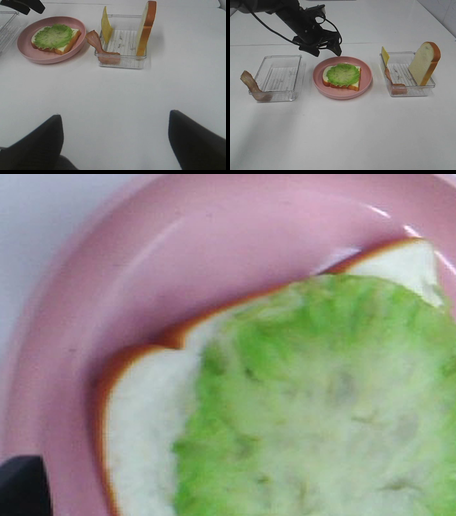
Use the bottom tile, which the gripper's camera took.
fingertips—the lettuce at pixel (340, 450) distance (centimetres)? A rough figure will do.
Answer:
9
